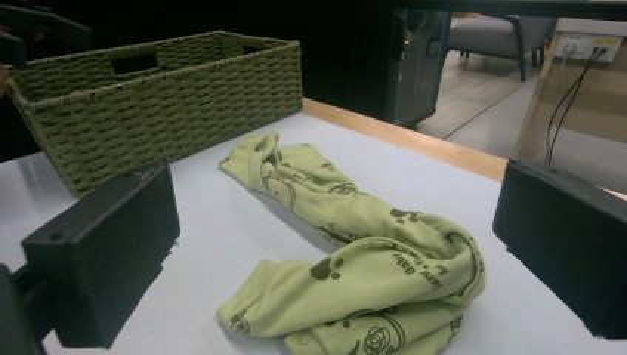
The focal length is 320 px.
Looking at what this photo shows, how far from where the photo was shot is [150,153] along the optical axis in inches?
16.30

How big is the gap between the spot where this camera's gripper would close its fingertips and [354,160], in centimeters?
33.3

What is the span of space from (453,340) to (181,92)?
40.1 cm

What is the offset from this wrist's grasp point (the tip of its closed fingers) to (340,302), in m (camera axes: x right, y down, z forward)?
(0.010, 0.076, 0.100)

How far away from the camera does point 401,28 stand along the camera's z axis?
1383mm

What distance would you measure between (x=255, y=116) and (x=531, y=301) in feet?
1.388

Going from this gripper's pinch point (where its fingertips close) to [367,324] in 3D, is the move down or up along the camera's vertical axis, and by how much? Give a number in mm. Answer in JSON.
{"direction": "down", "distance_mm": 90}

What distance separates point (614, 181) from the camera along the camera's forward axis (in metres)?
1.531

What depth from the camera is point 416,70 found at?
1821mm

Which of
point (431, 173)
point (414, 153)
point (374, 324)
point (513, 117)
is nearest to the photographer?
point (374, 324)

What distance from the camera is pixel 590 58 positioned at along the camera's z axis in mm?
1147

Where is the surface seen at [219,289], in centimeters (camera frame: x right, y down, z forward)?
(-7.9, 9.4, 27.0)

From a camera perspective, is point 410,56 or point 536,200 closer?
point 536,200

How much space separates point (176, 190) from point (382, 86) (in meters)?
1.249

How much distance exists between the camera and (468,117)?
2.149 metres

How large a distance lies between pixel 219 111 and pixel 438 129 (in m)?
1.807

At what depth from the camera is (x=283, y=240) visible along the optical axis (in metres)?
0.316

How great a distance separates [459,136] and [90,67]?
1.860 metres

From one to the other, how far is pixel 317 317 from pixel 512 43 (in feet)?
9.998

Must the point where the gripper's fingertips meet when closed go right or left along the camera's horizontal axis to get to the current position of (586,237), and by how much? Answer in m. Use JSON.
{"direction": "right", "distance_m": 0.048}

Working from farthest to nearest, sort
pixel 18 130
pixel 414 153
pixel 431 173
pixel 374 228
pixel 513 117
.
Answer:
pixel 513 117 > pixel 18 130 > pixel 414 153 > pixel 431 173 > pixel 374 228

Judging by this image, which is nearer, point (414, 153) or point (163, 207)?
point (163, 207)

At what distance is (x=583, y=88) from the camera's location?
3.819 ft

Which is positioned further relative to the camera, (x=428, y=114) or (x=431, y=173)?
(x=428, y=114)

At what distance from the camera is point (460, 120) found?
2108mm

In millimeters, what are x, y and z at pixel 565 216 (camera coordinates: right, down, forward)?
(55, 9, 70)

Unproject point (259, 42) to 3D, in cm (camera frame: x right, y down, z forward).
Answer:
(-9.9, -25.0, 59.4)
